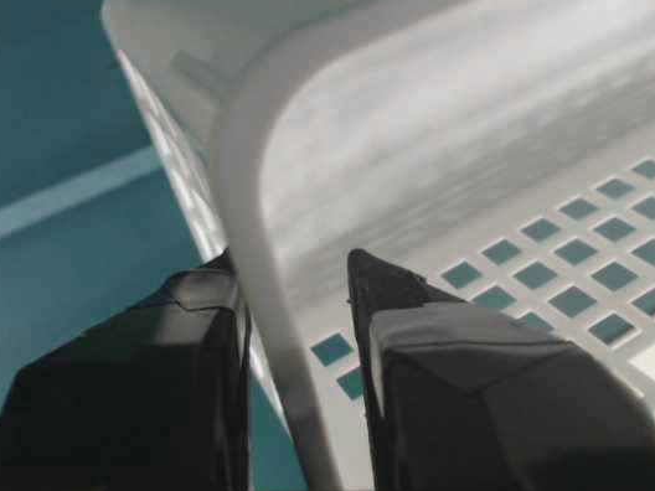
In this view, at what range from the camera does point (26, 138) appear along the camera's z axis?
355 millimetres

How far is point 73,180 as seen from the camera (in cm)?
37.1

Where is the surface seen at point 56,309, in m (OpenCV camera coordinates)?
(-0.133, 0.031, 0.389)

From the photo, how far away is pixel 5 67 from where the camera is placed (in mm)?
340

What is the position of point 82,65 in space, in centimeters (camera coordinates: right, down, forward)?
(-11.1, -8.2, 35.5)

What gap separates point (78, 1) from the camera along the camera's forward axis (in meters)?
0.345

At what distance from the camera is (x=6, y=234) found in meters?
0.367

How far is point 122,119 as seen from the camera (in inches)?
14.64

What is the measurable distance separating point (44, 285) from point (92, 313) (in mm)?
28

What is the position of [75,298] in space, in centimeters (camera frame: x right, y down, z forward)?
(-12.5, 2.6, 39.1)

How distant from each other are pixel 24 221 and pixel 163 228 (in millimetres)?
66

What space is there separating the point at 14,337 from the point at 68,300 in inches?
1.20

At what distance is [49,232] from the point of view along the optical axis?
0.375 m

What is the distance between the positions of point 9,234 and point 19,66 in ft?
0.258

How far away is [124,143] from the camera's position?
37.6 centimetres

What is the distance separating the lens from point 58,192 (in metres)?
0.370
